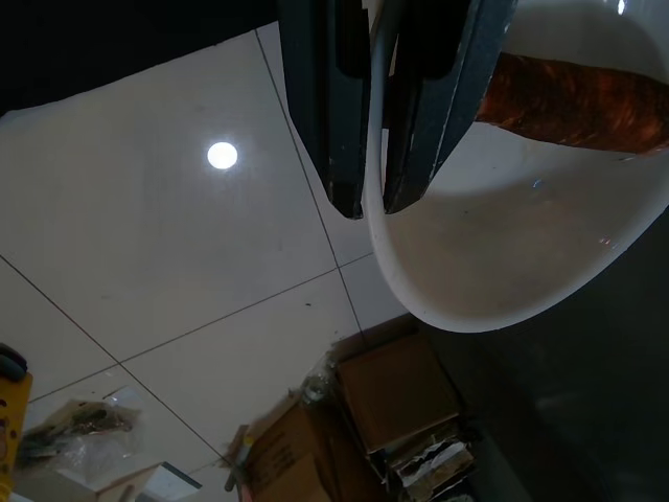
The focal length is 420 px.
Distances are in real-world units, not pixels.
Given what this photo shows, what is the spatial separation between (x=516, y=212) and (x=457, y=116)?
10.0 cm

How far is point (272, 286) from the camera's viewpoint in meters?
0.91

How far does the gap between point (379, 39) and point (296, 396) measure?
115.3 centimetres

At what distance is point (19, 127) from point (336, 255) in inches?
23.26

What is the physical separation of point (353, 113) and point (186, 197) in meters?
0.73

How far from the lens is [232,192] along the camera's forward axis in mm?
770

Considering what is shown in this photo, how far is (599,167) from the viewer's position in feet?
0.55

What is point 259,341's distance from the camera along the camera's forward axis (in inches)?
38.74

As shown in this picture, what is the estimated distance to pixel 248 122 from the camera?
705mm

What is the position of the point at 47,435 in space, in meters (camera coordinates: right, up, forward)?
(-0.633, -0.390, 0.904)

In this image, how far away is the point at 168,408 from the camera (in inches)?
39.59

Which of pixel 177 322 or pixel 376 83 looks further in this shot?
pixel 177 322

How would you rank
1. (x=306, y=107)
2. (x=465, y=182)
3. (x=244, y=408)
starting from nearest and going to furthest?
1. (x=306, y=107)
2. (x=465, y=182)
3. (x=244, y=408)

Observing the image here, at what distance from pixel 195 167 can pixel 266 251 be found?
0.22m

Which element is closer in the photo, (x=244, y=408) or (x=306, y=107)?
(x=306, y=107)

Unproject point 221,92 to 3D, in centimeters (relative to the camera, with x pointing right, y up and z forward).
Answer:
(-18.3, 26.5, 66.0)

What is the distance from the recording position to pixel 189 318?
88.6cm

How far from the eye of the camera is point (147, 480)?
3.607ft

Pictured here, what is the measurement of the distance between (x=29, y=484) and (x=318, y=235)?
845mm

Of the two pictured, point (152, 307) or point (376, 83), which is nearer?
point (376, 83)

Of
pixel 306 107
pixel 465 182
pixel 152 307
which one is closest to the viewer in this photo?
pixel 306 107

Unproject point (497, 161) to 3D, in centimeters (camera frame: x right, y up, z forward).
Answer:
(6.3, 3.8, 16.0)

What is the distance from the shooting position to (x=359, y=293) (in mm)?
1004
